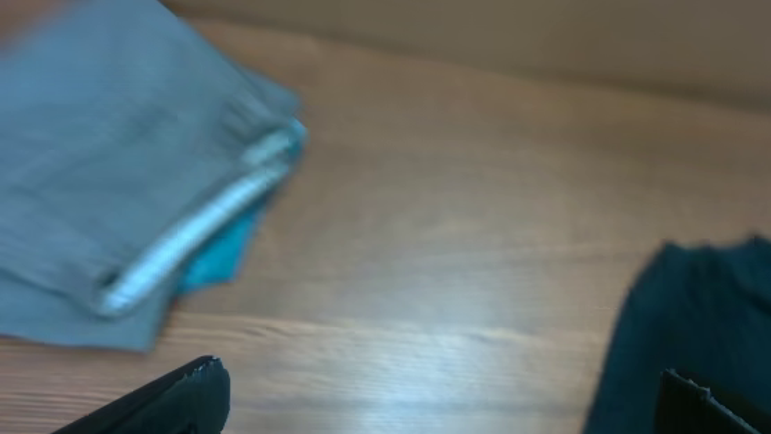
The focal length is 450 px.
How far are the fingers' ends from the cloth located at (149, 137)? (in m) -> About 0.405 m.
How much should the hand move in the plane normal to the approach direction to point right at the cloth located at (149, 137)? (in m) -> Left: 0.258 m, down: 0.033 m.
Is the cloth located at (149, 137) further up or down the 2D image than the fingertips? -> Up.
